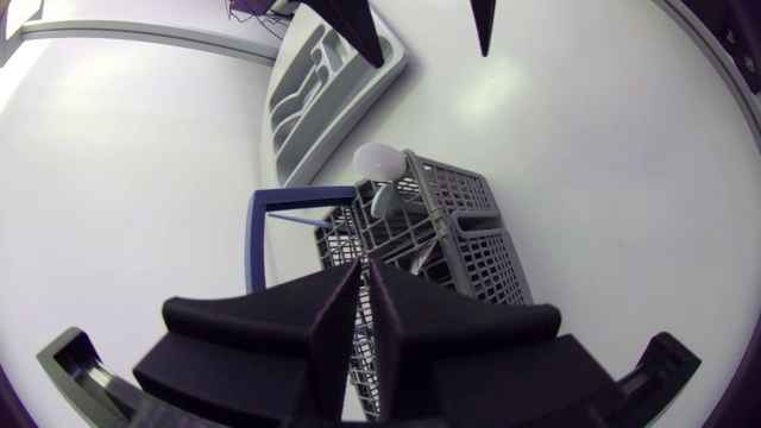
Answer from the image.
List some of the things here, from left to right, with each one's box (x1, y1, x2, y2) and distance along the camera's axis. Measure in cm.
- blue plastic handle: [245, 187, 357, 294]; 17.0 cm
- gray plastic cutlery basket: [315, 151, 533, 421]; 18.5 cm

